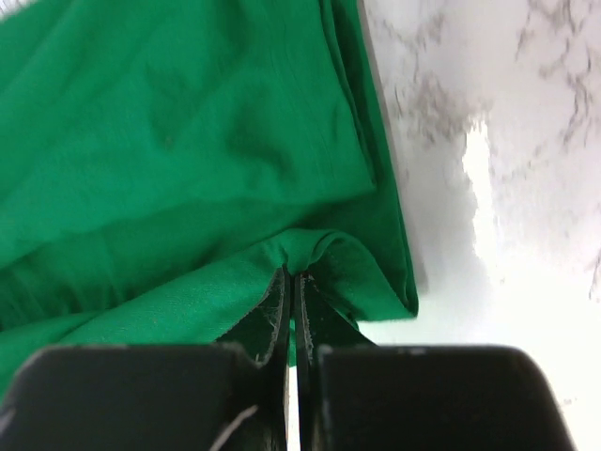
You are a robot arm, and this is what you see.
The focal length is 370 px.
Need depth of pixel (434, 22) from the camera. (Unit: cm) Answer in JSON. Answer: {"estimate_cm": 12.1}
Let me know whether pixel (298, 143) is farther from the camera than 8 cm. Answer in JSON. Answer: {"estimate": true}
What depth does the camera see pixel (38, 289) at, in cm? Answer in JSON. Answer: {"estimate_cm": 22.4}
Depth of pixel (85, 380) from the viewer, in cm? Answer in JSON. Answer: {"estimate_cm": 3.2}
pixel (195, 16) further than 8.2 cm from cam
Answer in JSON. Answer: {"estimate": true}
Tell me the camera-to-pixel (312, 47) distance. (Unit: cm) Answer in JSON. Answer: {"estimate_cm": 13.4}
